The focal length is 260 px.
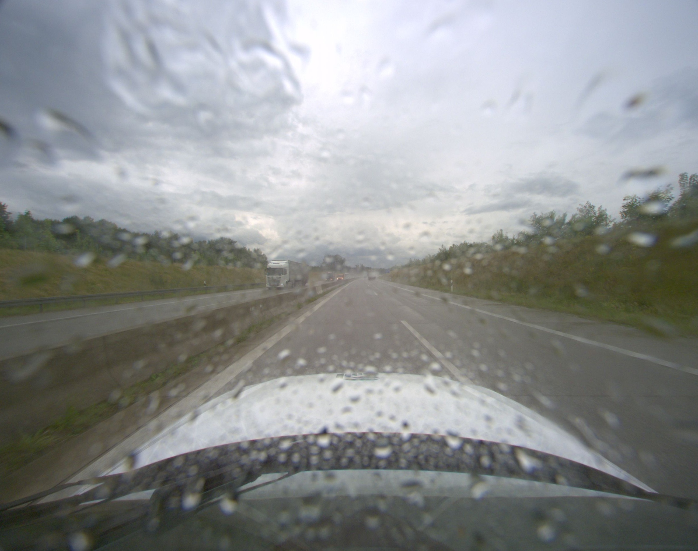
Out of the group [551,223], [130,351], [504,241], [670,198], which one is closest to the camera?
[130,351]

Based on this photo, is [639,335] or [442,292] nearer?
[639,335]

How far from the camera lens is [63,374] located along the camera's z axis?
2.86 m

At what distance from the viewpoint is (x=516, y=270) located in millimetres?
23751

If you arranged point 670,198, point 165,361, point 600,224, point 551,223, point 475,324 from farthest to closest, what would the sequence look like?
point 551,223
point 600,224
point 670,198
point 475,324
point 165,361

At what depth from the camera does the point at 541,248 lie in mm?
23594

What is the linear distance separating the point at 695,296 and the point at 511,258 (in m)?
17.7

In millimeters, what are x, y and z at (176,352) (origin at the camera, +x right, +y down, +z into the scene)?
(-2978, 1302, 4379)

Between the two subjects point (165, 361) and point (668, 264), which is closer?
point (165, 361)

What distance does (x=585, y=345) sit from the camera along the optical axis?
5467 millimetres

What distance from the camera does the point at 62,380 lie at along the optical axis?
2.84 metres

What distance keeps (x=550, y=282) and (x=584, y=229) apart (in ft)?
32.8

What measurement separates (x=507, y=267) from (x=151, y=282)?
1388 inches

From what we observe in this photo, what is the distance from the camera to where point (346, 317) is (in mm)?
9712

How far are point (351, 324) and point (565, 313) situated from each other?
8257 millimetres

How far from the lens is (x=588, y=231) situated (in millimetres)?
22400

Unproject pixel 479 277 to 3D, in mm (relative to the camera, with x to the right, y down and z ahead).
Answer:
(13535, 370, 28214)

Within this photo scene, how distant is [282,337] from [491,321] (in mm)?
6349

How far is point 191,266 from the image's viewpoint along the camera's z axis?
37.6m

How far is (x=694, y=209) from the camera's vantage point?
16.3 metres

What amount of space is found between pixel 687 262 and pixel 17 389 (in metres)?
20.0

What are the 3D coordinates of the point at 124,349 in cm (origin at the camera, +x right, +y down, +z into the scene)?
(-319, 103, 363)

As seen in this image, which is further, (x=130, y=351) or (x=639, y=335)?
(x=639, y=335)
